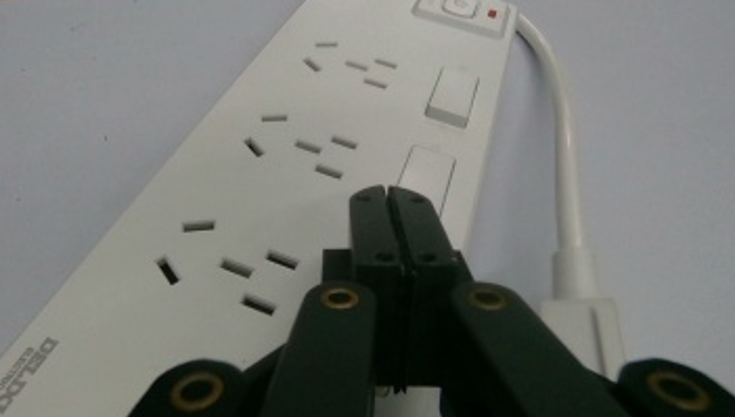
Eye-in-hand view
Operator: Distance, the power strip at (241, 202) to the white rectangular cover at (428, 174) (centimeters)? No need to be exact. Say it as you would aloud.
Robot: five centimetres
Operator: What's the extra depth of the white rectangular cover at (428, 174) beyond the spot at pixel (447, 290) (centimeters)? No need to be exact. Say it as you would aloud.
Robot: six centimetres
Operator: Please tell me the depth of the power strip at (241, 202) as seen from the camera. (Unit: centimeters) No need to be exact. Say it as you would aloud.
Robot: twelve centimetres
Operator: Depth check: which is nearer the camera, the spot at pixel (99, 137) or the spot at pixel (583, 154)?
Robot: the spot at pixel (99, 137)
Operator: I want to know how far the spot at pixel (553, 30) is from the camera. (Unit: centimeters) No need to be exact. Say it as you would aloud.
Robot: twenty-four centimetres
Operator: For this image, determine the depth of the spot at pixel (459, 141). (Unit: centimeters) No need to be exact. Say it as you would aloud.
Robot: fifteen centimetres
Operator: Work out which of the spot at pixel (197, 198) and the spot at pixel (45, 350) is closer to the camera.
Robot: the spot at pixel (45, 350)
